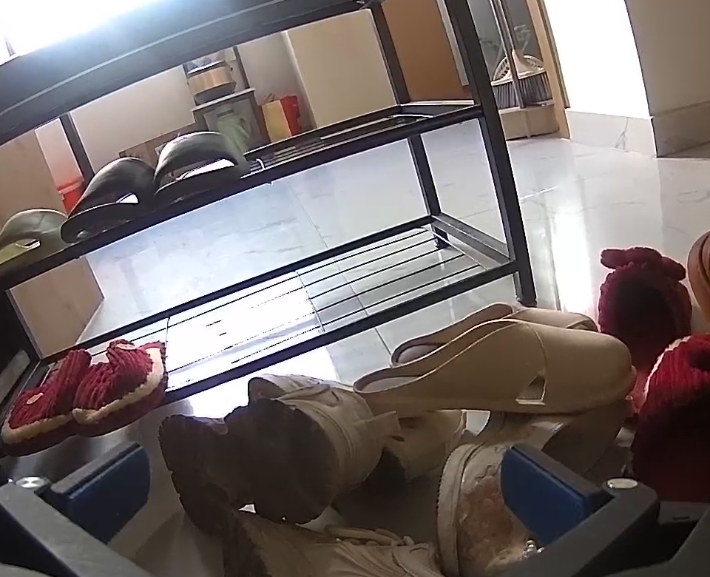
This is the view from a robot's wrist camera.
Euclidean the surface at (371, 537)–the surface at (525, 197) ... 89.9 cm
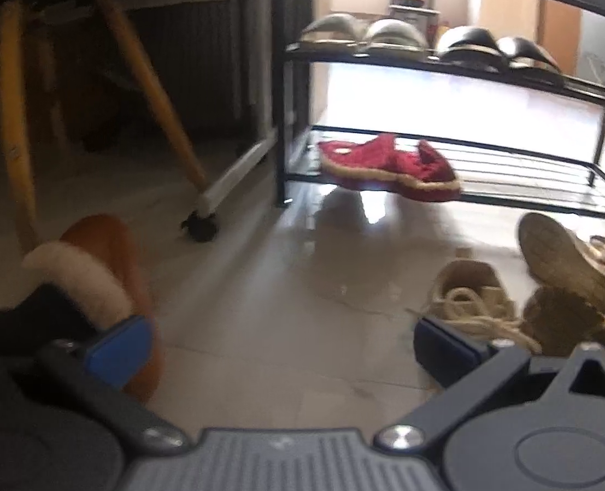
Euclidean the surface at (450, 96)–the surface at (382, 260) ... 129.6 cm
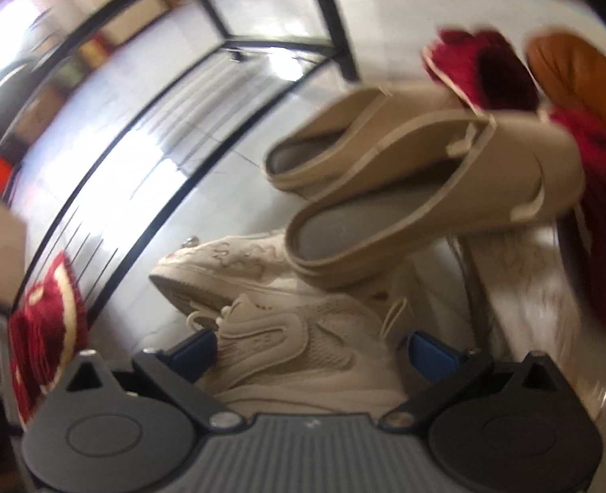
Euclidean the surface at (242, 53)–the surface at (161, 323) ... 52.7 cm
